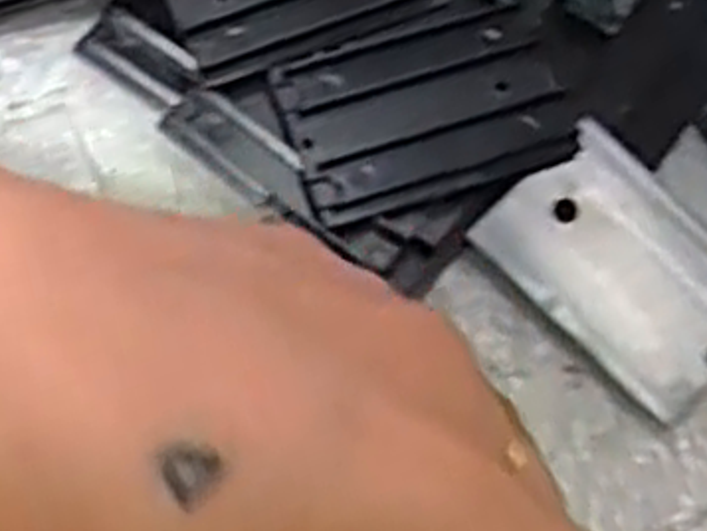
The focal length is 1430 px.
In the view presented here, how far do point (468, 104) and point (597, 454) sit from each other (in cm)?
7.4

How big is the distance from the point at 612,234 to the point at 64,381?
143 millimetres

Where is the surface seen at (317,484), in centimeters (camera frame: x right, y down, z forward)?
(-0.5, 2.9, 19.2)

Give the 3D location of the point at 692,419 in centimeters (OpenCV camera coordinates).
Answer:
(6.7, 3.0, 29.2)

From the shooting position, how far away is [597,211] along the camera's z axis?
11.52 inches

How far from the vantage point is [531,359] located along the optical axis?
0.294 m

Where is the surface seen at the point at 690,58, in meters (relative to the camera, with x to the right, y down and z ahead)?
(0.074, -0.045, 0.316)

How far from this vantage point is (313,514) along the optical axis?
0.631 ft

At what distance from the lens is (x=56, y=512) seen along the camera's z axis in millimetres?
186

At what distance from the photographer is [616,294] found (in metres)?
0.290

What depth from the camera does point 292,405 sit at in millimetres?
191

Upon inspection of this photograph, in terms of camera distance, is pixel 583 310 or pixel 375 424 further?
pixel 583 310

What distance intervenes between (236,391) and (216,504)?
0.015 m

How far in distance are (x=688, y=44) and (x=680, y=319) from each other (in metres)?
0.066

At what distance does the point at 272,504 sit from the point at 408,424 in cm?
2.2

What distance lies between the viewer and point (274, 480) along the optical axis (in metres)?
0.190

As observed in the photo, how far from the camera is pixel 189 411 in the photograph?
18.8cm

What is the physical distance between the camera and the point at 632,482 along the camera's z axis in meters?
0.289

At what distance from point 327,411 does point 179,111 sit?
115mm

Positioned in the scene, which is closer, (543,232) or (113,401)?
(113,401)

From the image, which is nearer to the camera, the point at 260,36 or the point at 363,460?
the point at 363,460
